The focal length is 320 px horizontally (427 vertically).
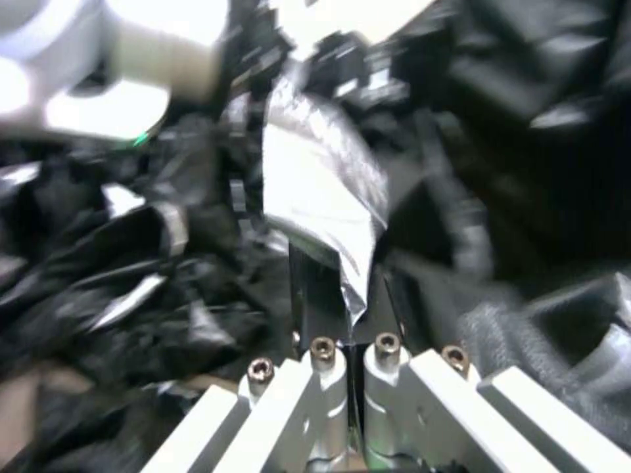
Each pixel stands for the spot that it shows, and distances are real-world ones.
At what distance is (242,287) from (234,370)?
133 mm

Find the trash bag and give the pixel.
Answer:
(322, 190)

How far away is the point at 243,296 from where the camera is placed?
2.140 feet

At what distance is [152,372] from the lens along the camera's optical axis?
521mm

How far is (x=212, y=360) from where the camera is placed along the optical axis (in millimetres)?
552

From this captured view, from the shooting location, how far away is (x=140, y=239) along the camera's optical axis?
58.1cm

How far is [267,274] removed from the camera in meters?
0.767

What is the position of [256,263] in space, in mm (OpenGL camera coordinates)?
(-140, -42, -759)

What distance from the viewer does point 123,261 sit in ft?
1.876

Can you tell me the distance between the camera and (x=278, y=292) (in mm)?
723

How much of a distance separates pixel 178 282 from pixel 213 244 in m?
0.103

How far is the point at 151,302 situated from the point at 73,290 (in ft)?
0.425

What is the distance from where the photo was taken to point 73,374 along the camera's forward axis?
19.69 inches

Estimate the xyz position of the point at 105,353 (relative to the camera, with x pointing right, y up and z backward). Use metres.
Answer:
(-0.340, -0.139, -0.517)

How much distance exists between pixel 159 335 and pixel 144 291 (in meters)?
0.065

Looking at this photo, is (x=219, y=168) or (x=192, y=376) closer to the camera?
(x=192, y=376)
